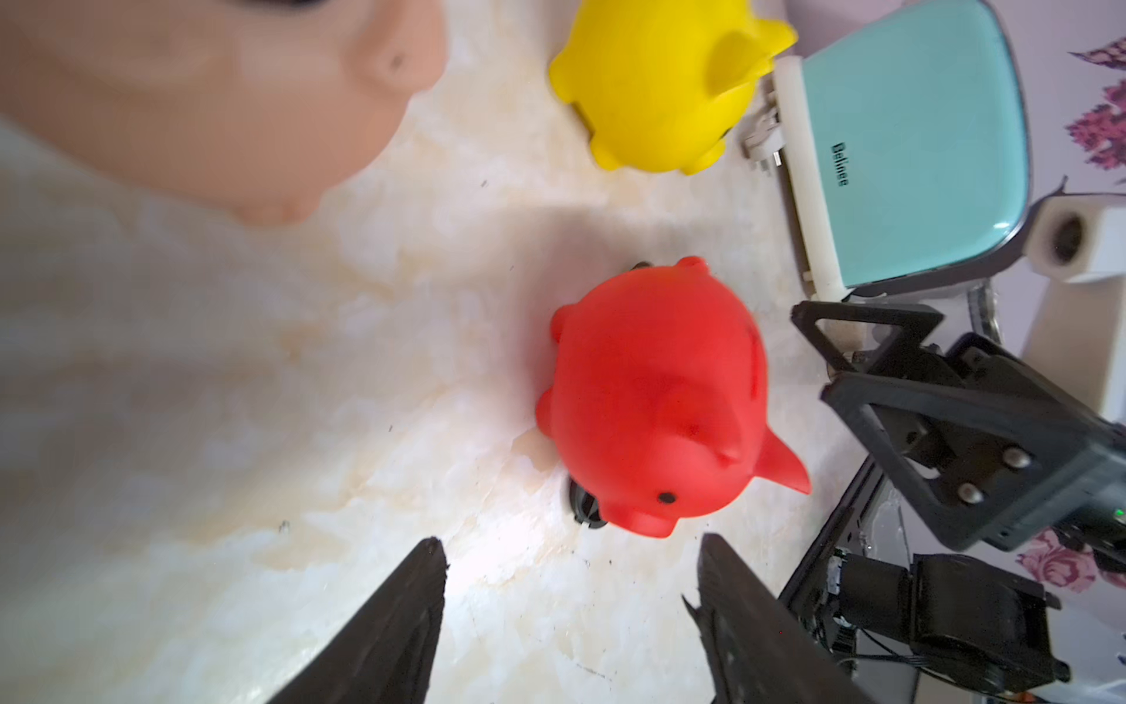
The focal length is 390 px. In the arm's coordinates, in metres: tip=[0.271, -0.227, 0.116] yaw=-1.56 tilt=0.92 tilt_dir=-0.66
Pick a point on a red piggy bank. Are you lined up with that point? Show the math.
Red piggy bank: at (651, 412)
Where the gripper would land if lowered vertically: (419, 500)
Gap right in the picture ≈ 0.054 m
Gap up in the picture ≈ 0.034 m
Picture right, in the arm's axes = (cos(yaw), sin(yaw)) = (cos(-1.56), sin(-1.56)) = (0.011, -1.000)
Picture up, in the arm's axes = (-sin(yaw), cos(yaw)) = (1.000, 0.011)
Move = gap right × picture right + gap up × picture up = 0.054 × (0.011, -1.000) + 0.034 × (1.000, 0.011) = (0.035, -0.054) m
Target = tip + move = (0.271, -0.227) + (0.035, -0.054) = (0.306, -0.281) m
Length of the move = √(0.035² + (-0.054)²) = 0.064 m
Lined up (within 0.02 m)? 0.064 ≥ 0.02, so no
